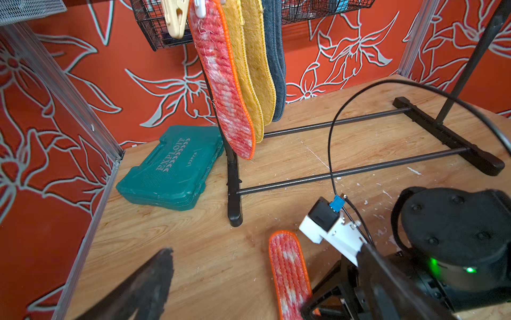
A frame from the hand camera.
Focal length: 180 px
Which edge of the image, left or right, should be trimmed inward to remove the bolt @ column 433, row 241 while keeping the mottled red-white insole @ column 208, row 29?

right

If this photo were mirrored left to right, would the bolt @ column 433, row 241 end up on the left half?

yes

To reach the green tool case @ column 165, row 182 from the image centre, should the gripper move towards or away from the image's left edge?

towards

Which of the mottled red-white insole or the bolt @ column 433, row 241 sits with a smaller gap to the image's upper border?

the mottled red-white insole

